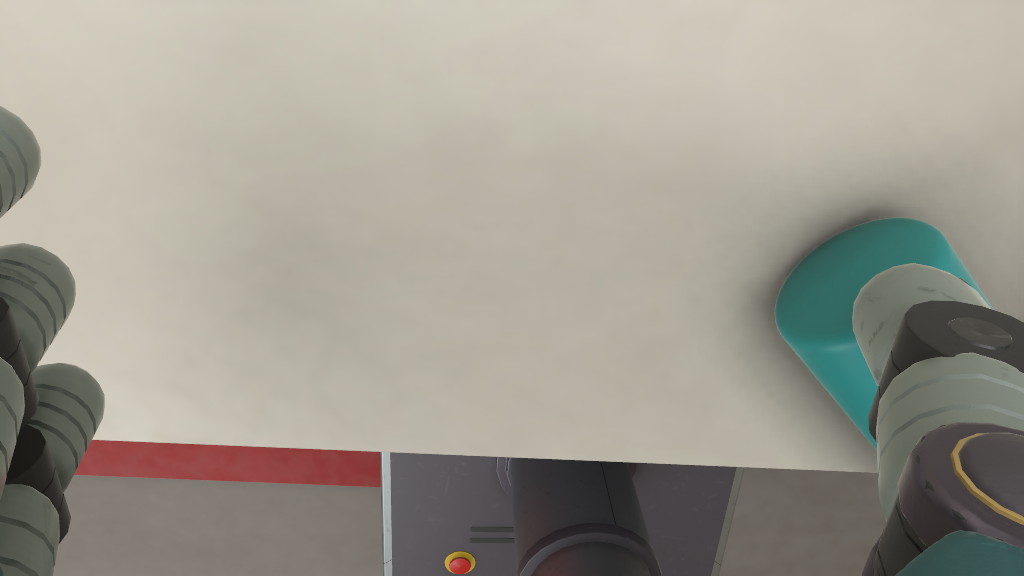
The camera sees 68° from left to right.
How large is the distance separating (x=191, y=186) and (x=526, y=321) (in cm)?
14.5

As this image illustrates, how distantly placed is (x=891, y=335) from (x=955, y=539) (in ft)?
0.262

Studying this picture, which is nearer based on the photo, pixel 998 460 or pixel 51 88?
pixel 998 460

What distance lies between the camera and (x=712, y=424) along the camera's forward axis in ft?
1.141

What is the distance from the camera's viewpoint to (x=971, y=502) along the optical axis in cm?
11.8

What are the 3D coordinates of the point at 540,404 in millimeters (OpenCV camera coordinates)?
(13, 53, 342)

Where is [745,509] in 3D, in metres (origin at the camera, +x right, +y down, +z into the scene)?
(0.467, 0.443, 1.506)

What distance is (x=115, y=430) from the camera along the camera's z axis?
1.139ft

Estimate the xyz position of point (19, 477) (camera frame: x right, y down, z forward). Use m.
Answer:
(-0.112, 0.043, 0.171)

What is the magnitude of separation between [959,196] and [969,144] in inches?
0.83

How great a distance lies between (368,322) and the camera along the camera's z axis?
0.323 meters

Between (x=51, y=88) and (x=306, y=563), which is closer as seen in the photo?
(x=51, y=88)

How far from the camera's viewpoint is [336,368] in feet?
1.093

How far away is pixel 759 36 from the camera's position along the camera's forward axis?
27.2 centimetres

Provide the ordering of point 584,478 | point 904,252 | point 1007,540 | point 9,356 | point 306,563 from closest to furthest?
point 1007,540 < point 9,356 < point 904,252 < point 584,478 < point 306,563

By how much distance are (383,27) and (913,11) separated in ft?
0.622

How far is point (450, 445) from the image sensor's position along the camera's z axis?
352 mm

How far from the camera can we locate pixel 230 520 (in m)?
1.511

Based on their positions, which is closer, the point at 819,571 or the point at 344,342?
the point at 344,342

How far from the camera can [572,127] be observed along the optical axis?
11.28 inches

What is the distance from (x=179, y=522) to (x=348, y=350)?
1.397 meters

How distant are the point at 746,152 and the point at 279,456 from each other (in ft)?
4.260

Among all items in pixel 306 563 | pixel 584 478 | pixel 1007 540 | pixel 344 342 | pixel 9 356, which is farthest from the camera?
pixel 306 563
